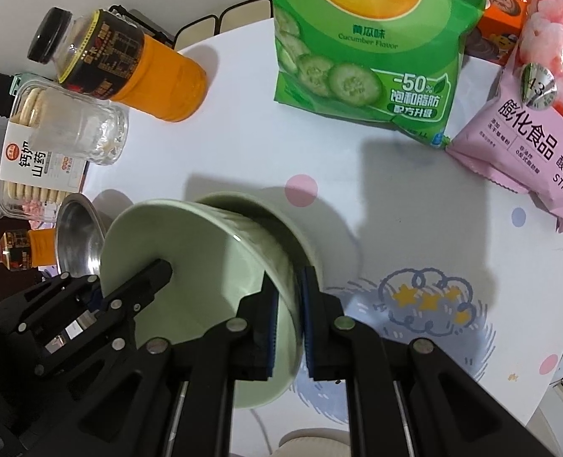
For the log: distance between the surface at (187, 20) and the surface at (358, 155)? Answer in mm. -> 1029 millimeters
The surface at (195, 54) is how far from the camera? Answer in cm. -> 21.7 centimeters
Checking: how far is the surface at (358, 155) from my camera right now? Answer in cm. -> 17.3 centimeters
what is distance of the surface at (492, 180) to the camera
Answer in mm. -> 128 millimeters
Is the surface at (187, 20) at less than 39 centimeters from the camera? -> no
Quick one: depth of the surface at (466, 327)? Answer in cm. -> 15.2 centimeters
